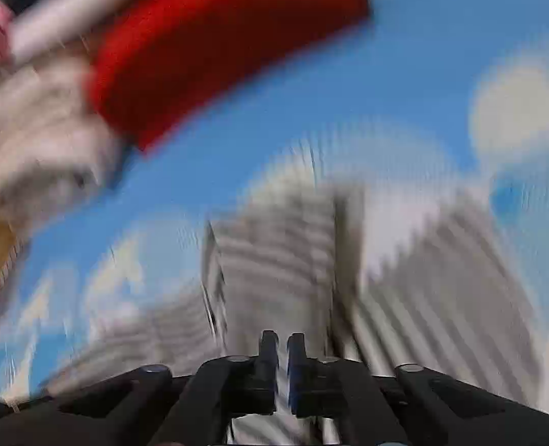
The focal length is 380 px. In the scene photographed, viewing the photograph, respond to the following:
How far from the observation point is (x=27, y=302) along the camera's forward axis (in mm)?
767

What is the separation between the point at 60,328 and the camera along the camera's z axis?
0.587 meters

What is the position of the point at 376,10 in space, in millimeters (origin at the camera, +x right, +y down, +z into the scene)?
(205, -441, 681)

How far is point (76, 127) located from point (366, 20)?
680 mm

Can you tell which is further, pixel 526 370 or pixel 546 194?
pixel 546 194

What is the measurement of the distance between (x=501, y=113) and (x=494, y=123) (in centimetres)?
1.7

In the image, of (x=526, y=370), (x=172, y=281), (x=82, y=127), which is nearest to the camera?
(x=526, y=370)

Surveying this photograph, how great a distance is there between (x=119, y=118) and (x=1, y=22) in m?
0.507

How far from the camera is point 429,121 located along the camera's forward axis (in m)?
0.390

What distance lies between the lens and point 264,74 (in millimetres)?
716

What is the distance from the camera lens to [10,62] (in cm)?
76.0

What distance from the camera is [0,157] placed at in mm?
852

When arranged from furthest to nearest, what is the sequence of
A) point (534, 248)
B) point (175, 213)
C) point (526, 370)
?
1. point (175, 213)
2. point (534, 248)
3. point (526, 370)

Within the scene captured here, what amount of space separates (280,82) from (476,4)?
38.5 centimetres

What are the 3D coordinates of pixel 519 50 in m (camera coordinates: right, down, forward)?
(0.305, -0.226, 0.375)

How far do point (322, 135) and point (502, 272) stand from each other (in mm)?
311

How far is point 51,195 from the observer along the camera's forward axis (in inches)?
35.24

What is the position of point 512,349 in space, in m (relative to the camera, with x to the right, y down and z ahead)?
(0.152, 0.078, 0.200)

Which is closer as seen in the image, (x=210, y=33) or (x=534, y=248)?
(x=534, y=248)

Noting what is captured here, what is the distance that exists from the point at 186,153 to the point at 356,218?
1.479 ft

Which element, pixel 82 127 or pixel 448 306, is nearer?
pixel 448 306

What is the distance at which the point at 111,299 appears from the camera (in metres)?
0.537

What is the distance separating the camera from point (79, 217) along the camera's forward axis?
876 millimetres
